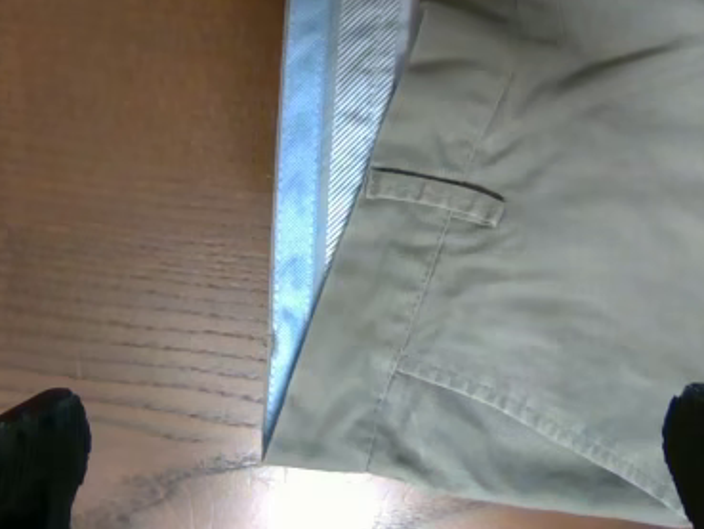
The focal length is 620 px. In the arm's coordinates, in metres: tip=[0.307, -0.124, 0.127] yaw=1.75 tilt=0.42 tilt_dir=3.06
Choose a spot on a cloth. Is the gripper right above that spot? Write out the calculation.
Cloth: pixel (668, 209)
Spot straight below the gripper: (335, 283)
Gap right in the image ≈ 0.119 m
Gap up in the image ≈ 0.025 m
Image right, in the arm's axes = (cos(yaw), sin(yaw)) = (cos(1.75), sin(1.75)) = (-0.178, 0.984)
Image up, in the arm's axes = (-sin(yaw), cos(yaw)) = (-0.984, -0.178)
Move = gap right × image right + gap up × image up = 0.119 × (-0.178, 0.984) + 0.025 × (-0.984, -0.178) = (-0.046, 0.113) m
Goal = tip + move = (0.307, -0.124) + (-0.046, 0.113) = (0.261, -0.011) m
Length of the move = √((-0.046)² + 0.113²) = 0.122 m
Lined up (within 0.02 m)? 0.122 ≥ 0.02, so no
